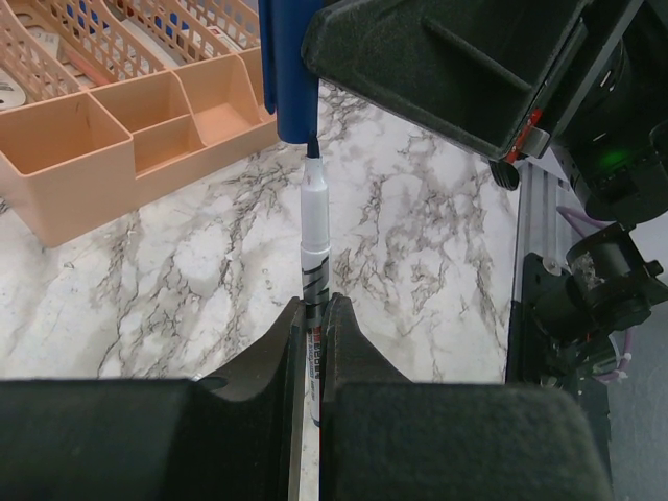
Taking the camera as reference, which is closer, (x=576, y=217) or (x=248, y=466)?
(x=248, y=466)

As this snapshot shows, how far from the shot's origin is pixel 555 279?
0.53 metres

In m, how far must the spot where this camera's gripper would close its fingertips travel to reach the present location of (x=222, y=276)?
0.25

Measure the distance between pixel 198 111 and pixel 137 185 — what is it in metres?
0.13

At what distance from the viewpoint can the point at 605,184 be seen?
234 millimetres

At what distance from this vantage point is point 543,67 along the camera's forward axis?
128 millimetres

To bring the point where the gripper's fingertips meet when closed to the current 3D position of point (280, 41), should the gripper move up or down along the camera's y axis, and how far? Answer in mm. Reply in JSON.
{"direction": "up", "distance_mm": 68}

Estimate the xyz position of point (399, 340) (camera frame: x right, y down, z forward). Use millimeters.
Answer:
(61, 84, 408)

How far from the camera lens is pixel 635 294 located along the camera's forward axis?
0.37m

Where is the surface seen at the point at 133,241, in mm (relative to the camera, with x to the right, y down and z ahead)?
(-186, -13, 369)

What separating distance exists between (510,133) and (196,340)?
0.957ft

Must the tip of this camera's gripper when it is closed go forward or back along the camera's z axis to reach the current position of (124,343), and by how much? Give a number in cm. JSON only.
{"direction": "forward", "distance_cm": 17.0}

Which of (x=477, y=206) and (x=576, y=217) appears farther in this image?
(x=576, y=217)

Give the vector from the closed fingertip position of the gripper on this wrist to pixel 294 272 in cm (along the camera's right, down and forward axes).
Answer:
(-3.6, -0.2, 26.1)

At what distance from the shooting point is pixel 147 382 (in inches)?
1.34

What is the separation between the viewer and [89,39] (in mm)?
445

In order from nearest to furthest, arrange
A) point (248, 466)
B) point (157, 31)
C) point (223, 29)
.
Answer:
point (248, 466)
point (157, 31)
point (223, 29)

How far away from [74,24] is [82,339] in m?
0.36

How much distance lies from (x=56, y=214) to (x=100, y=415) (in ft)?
1.15

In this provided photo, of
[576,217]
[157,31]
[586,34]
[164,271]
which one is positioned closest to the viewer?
[586,34]

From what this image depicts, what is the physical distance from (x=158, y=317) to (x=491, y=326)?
0.34 meters

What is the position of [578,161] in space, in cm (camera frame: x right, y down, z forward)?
(14.3, -5.6, 24.1)

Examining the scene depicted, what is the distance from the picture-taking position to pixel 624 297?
374mm

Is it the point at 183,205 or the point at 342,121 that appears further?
the point at 342,121

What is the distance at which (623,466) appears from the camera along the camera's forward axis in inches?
16.20

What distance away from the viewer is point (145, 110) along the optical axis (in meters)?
0.39
